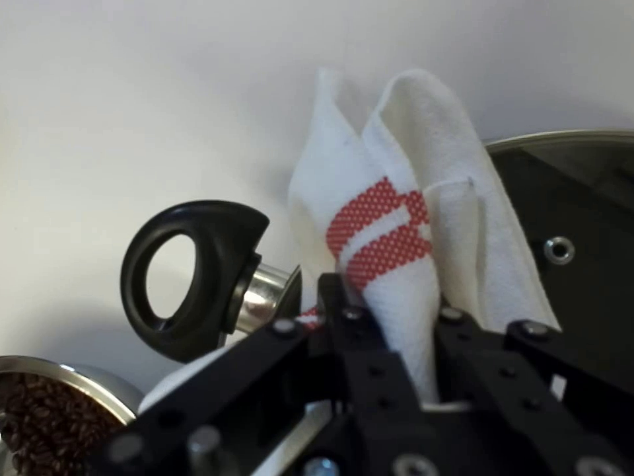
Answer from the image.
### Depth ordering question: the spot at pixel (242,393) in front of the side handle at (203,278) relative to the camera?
yes

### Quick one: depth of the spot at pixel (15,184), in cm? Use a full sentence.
The spot at pixel (15,184) has a depth from the camera of 34.3 cm.

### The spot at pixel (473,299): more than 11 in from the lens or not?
no

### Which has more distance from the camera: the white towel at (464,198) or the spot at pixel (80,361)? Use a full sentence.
In this photo, of the spot at pixel (80,361) and the white towel at (464,198), the more distant one is the spot at pixel (80,361).

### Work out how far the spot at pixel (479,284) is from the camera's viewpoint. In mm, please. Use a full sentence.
The estimated depth of the spot at pixel (479,284) from the camera is 155 mm.

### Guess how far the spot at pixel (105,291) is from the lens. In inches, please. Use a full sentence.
The camera sees the spot at pixel (105,291) at a depth of 13.8 in.

